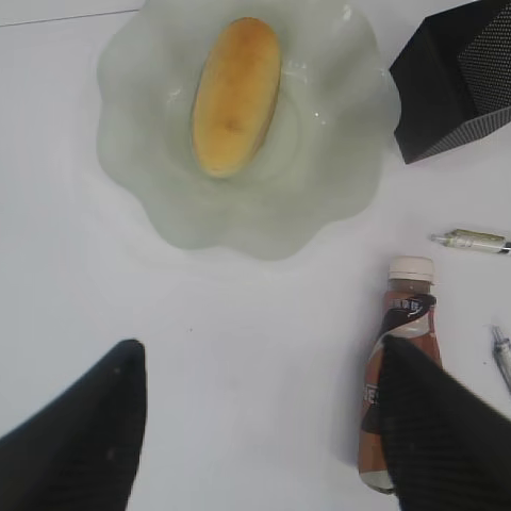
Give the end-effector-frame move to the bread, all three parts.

left 1.6 centimeters, then up 2.8 centimeters, then forward 26.8 centimeters

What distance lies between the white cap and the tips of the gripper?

28.4 centimeters

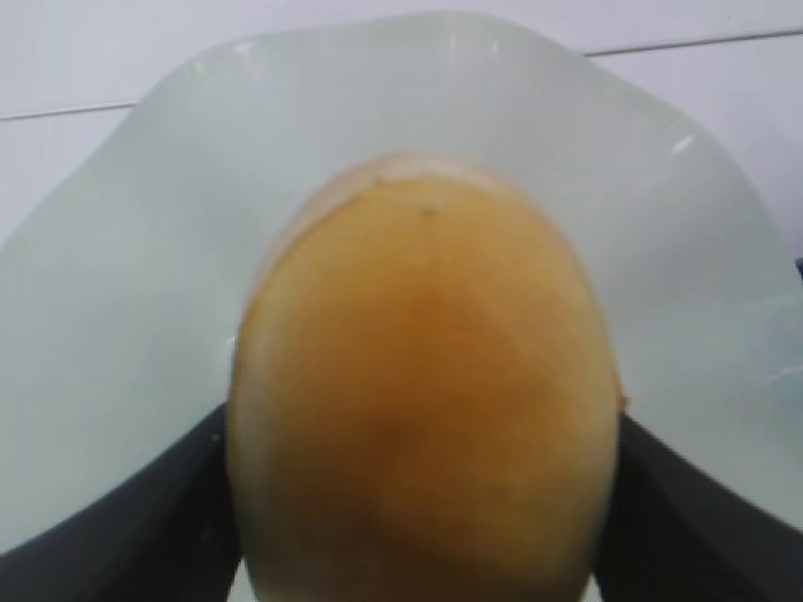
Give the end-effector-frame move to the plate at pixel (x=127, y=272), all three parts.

left 7.6 centimeters, then up 1.5 centimeters, then forward 5.5 centimeters

